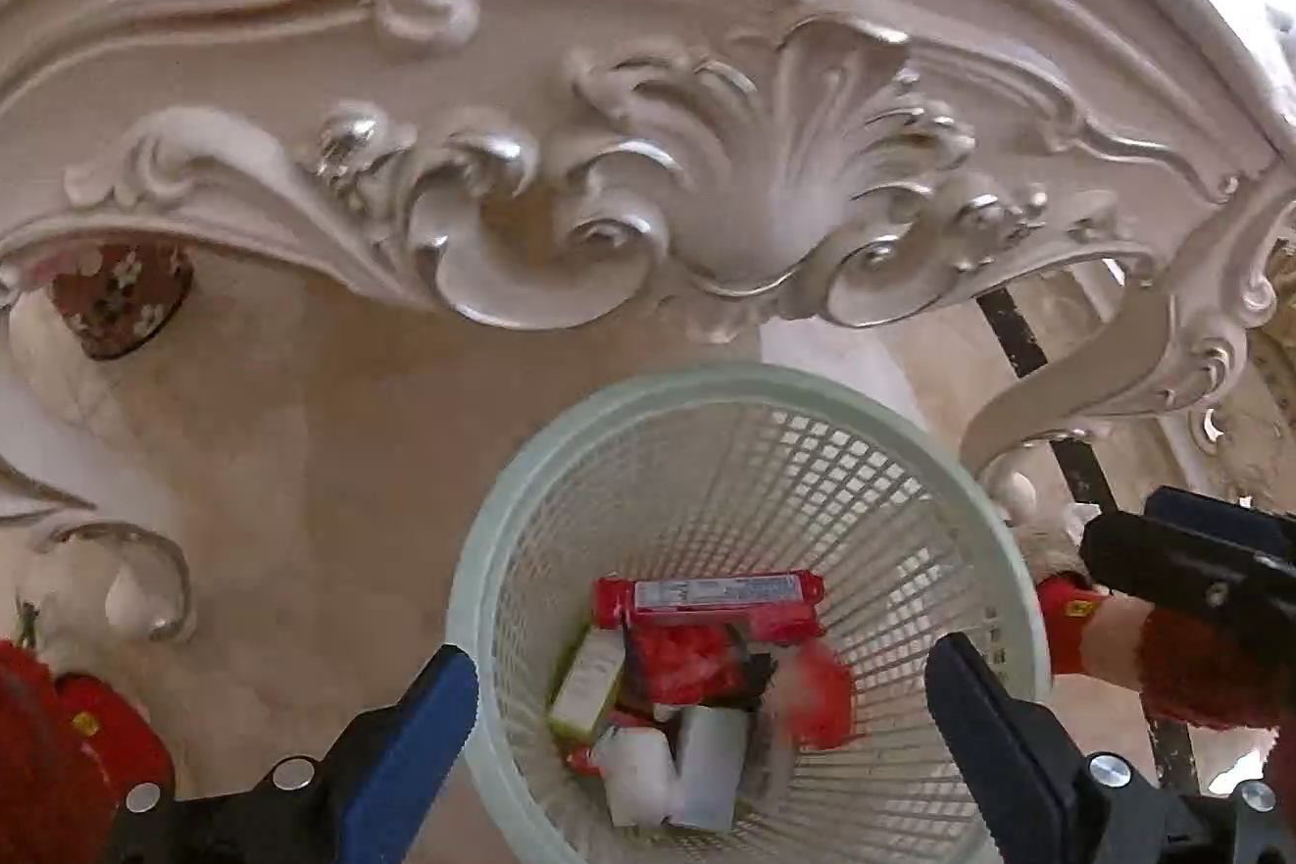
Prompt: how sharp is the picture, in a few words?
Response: a bit soft and blurry

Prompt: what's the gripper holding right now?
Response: nothing, its jaws are open

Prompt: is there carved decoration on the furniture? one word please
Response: yes

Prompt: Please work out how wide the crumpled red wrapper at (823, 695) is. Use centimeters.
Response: My estimate is 5.1 cm.

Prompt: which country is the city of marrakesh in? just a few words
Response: morocco

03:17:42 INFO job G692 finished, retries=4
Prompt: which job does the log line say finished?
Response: the job that finished was G692.

